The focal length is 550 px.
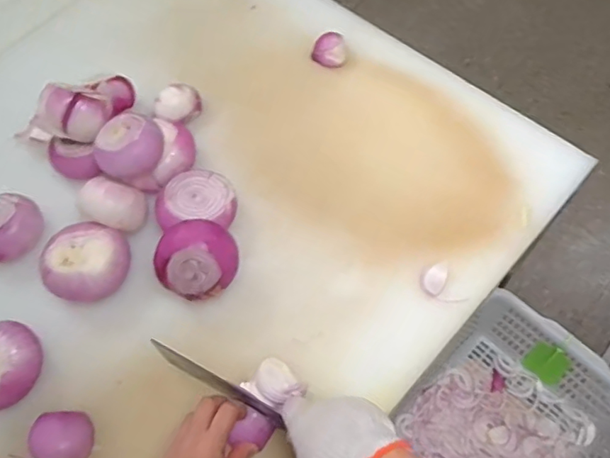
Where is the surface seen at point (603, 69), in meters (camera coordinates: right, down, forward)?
(0.928, -0.495, 1.706)

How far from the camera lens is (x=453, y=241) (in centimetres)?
66.3

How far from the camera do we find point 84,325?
645 mm

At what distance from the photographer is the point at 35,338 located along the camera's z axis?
2.009 feet

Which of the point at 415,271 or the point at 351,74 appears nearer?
the point at 415,271

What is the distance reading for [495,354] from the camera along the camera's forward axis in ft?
3.48

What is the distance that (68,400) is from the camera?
62.6cm

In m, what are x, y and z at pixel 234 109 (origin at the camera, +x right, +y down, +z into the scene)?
(-0.101, -0.172, 0.789)

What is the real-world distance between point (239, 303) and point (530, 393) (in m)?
0.66

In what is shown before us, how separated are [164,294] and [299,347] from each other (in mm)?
173

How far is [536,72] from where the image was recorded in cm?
171.2

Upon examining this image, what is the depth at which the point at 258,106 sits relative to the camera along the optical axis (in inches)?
31.11

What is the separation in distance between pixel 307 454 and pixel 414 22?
1.57 metres

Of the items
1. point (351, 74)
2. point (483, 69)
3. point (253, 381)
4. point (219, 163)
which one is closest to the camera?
point (253, 381)

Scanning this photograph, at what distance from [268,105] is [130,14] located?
1.069 ft

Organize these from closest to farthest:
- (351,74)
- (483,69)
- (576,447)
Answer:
(351,74)
(576,447)
(483,69)

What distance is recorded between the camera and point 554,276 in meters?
1.42

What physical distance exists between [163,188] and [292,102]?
227mm

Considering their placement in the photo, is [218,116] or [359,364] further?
[218,116]

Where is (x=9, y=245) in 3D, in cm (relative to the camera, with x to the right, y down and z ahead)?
(-37.2, 2.1, 69.1)

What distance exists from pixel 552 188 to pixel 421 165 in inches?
6.48

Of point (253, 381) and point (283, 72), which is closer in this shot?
point (253, 381)

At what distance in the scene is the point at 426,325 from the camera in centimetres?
62.3
